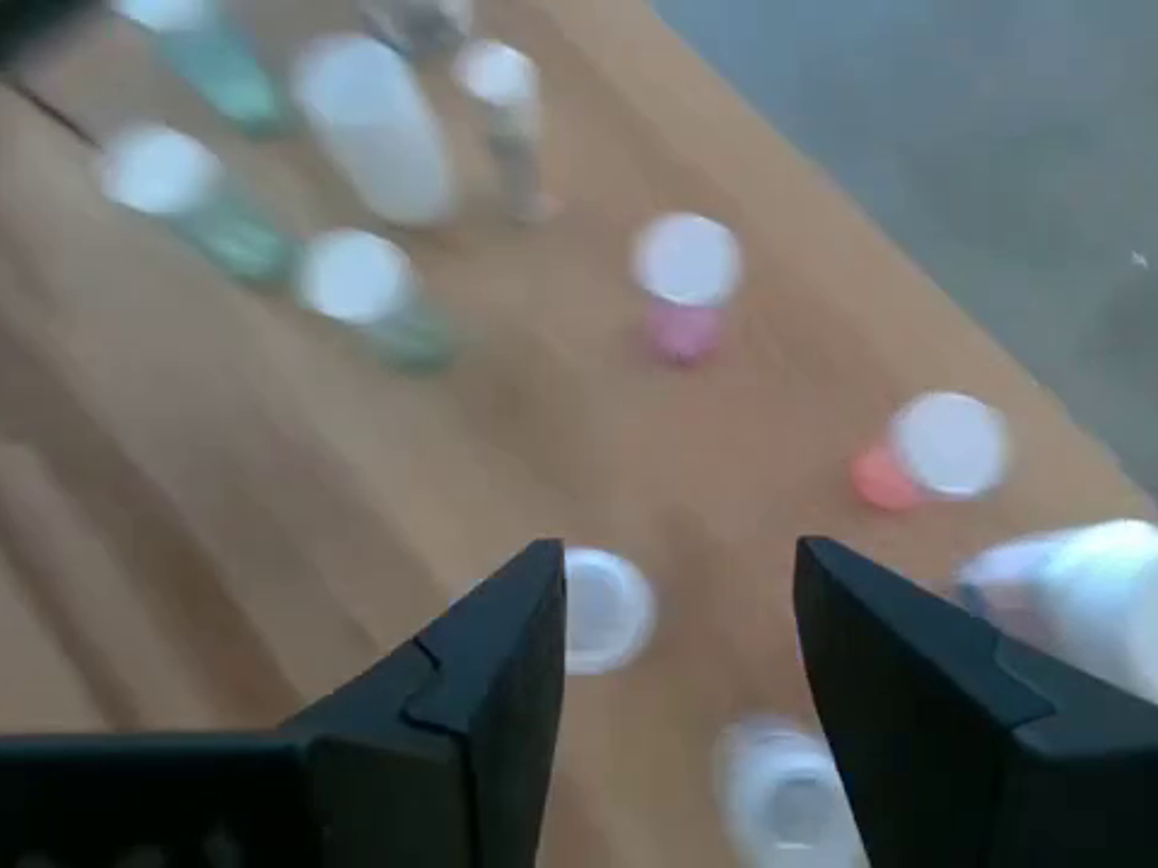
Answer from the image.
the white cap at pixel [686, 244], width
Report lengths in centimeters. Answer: About 2.8 centimeters, judging by the image.
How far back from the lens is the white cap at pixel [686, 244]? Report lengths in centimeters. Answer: Its depth is about 21.1 centimeters.
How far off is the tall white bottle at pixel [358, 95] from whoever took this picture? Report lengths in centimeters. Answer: Roughly 22.6 centimeters from the viewpoint.
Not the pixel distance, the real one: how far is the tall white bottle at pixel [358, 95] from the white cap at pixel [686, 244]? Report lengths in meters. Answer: Close to 0.107 meters.
